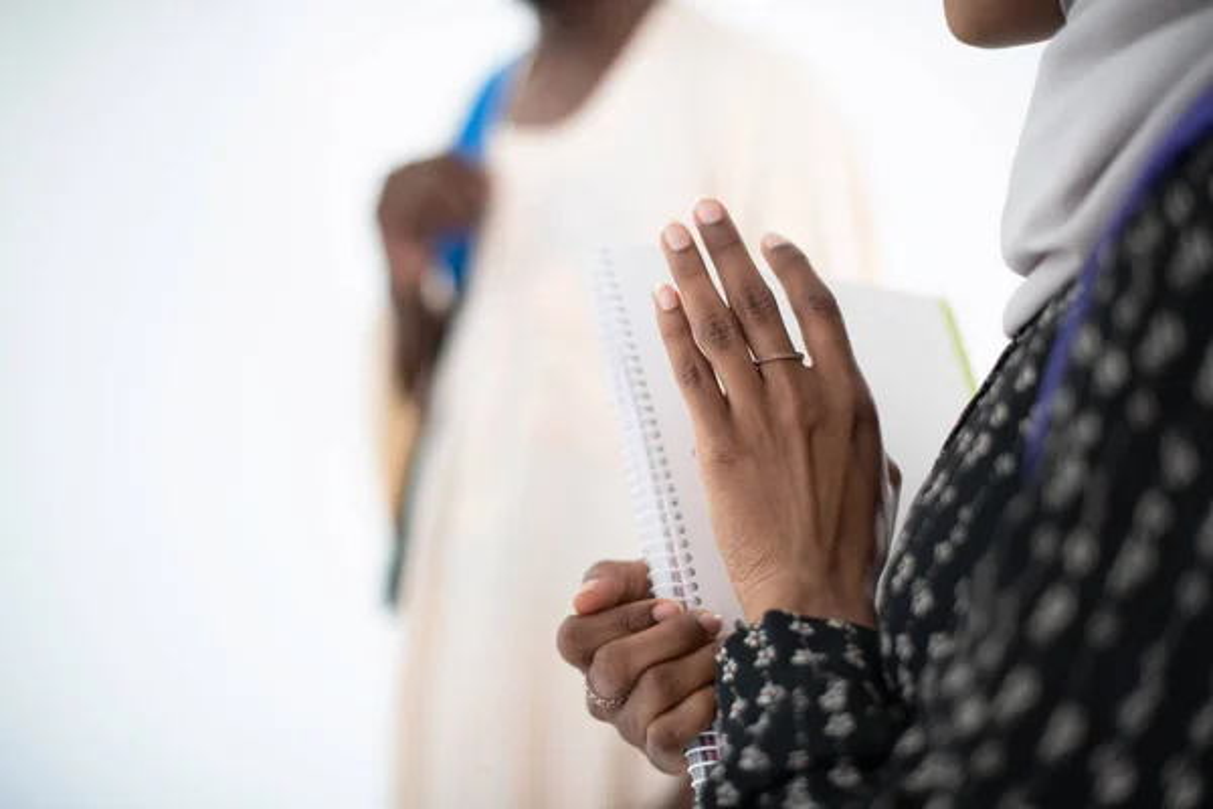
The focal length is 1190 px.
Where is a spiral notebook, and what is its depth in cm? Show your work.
Pixel: (666, 437)
Edges: (629, 486), (949, 316)
Size in the image = sqrt((949 - 629)**2 + (486 - 316)**2) = 362 px
True size ~ 16.6 cm
Depth = focal length * true size / size in the image = 1190 * 16.6 / 362 = 54.6 cm
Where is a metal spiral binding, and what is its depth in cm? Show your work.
Pixel: (651, 478)
Edges: (603, 255), (700, 789)
Size in the image = sqrt((700 - 603)**2 + (789 - 255)**2) = 543 px
True size ~ 23.2 cm
Depth = focal length * true size / size in the image = 1190 * 23.2 / 543 = 50.8 cm
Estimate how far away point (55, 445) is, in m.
0.749
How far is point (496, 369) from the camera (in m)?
0.767
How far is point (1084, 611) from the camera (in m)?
0.292
